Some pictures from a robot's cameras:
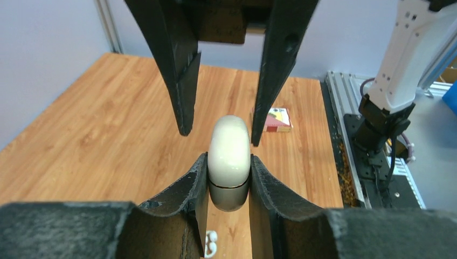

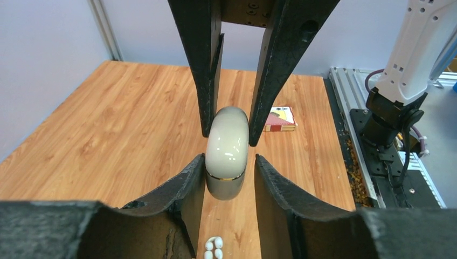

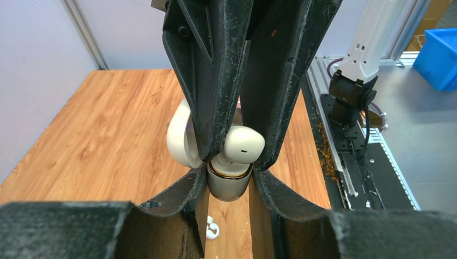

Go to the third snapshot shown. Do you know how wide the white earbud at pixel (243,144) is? Roughly 0.015 m.
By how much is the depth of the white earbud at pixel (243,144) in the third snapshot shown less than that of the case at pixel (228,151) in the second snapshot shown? 0.029 m.
